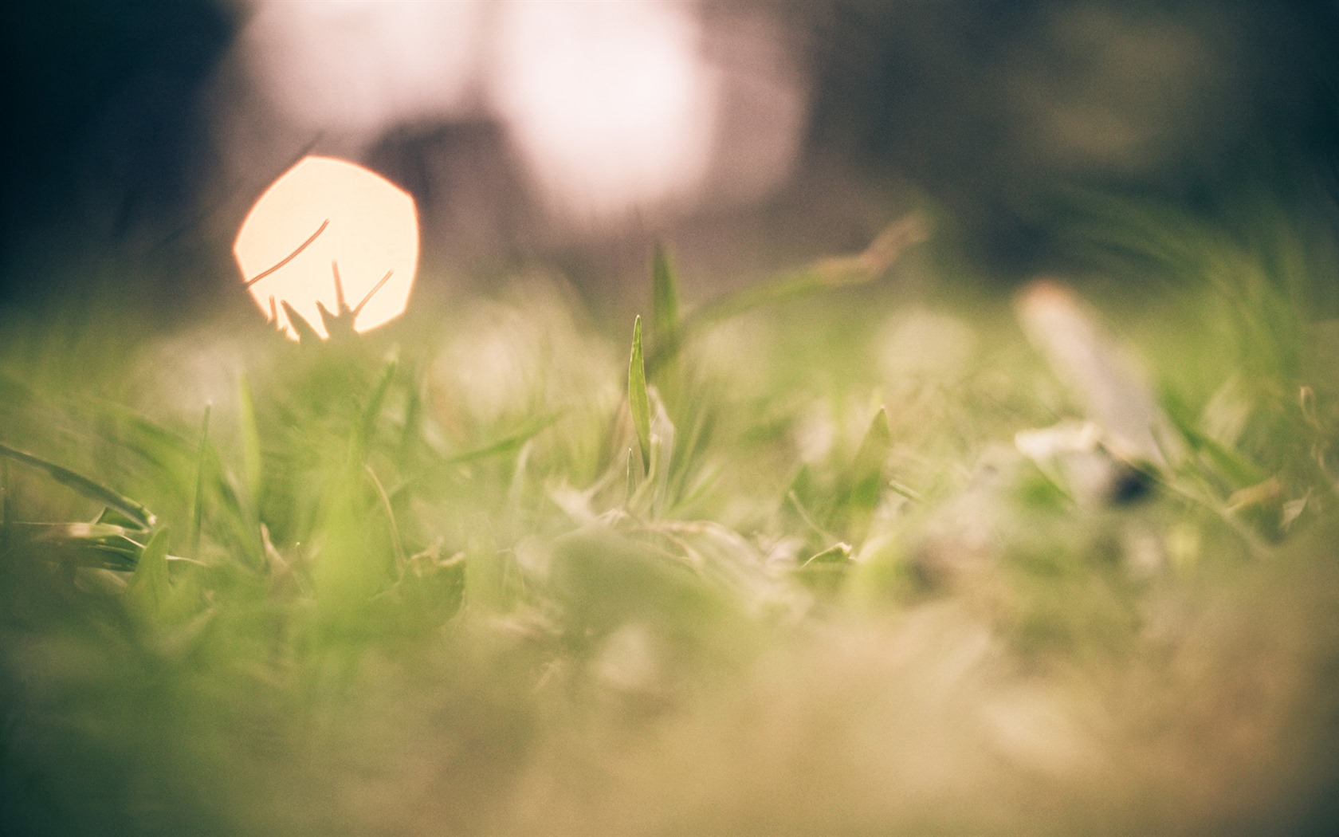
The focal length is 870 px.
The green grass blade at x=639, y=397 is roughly 0.3 centimeters across.
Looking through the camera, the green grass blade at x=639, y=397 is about 14.5 centimeters away.
